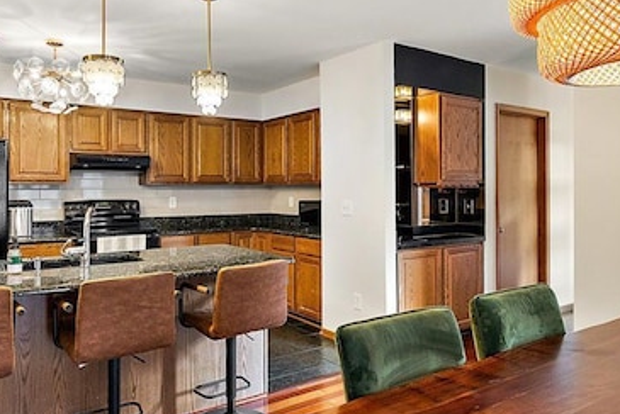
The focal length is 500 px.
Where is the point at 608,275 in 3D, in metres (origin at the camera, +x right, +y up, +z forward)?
(1.99, -0.46, 3.59)

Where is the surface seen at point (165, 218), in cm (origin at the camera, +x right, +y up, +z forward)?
(-154, -11, 514)

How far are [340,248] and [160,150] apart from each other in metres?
2.05

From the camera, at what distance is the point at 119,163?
177 inches

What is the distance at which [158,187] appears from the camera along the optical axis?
16.7 feet

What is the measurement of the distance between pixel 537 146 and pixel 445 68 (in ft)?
5.21

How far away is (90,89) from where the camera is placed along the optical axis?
249 cm

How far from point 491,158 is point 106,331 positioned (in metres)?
3.69

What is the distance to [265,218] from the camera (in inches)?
231

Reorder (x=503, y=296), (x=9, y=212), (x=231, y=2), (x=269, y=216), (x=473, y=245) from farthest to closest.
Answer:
(x=269, y=216)
(x=473, y=245)
(x=9, y=212)
(x=231, y=2)
(x=503, y=296)

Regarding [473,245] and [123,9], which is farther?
[473,245]

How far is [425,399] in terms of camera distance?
4.39ft

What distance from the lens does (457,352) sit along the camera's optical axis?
1736 millimetres

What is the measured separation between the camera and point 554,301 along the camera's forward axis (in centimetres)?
211

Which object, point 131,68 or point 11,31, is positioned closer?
point 11,31

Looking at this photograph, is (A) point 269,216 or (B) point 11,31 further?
(A) point 269,216

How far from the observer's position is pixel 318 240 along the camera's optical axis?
458 centimetres

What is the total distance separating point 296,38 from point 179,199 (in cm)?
239

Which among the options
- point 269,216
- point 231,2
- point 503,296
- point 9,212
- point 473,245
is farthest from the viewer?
point 269,216

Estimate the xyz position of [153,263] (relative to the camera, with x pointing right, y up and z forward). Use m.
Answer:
(-0.81, -0.29, 2.51)

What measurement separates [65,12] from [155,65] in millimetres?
1301

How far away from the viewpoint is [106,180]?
4767 millimetres

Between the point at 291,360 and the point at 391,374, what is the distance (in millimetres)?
2222
